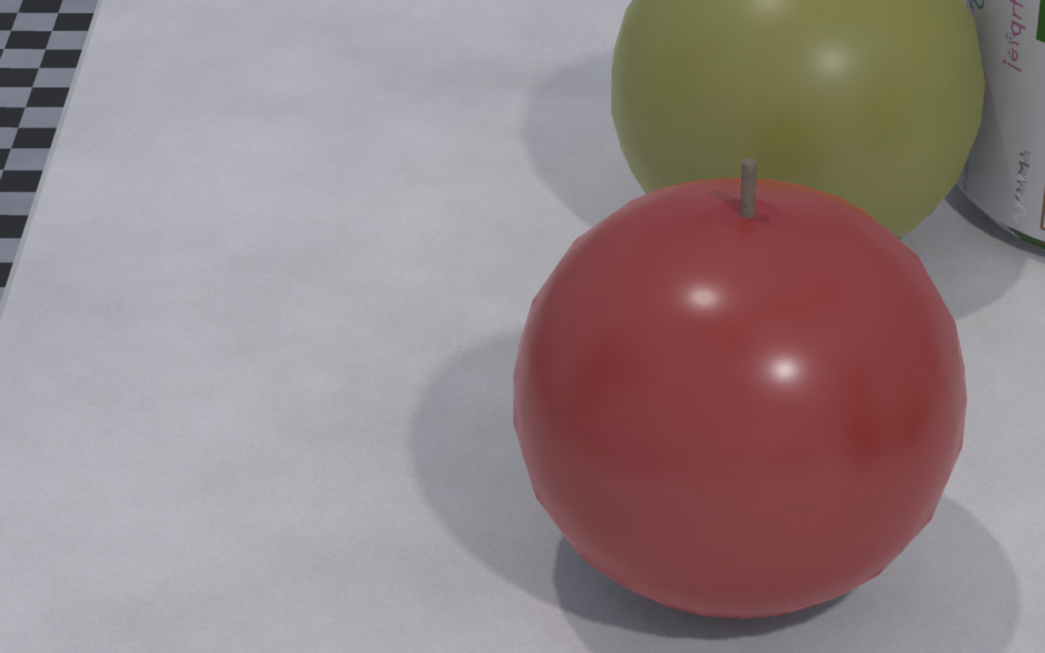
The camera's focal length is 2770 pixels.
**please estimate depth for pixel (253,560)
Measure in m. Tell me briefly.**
0.505 metres or so.

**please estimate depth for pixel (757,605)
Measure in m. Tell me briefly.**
0.467 metres or so.

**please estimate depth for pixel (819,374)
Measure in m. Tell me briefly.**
0.447 metres or so.

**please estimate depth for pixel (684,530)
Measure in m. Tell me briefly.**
0.454 metres or so.

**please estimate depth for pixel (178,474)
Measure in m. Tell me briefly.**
0.528 metres or so.

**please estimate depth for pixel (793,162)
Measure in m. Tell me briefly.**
0.551 metres or so.

